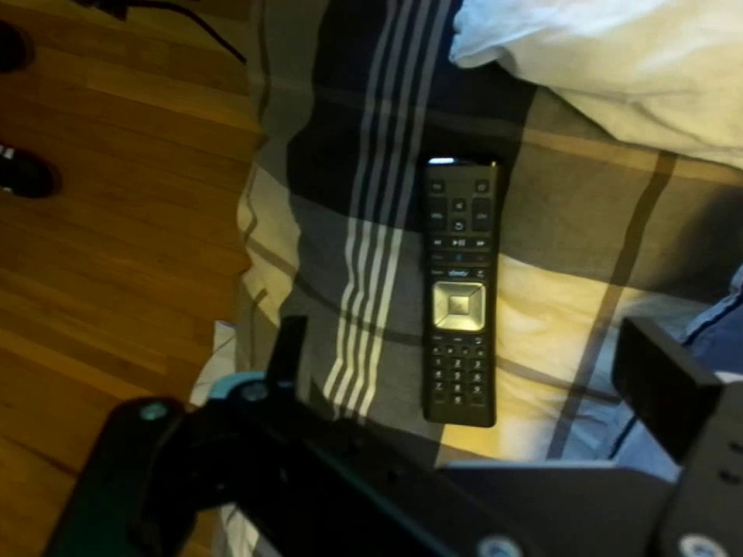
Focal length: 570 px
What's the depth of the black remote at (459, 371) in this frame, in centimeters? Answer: 38.1 cm
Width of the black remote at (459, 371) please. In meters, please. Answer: 0.041 m
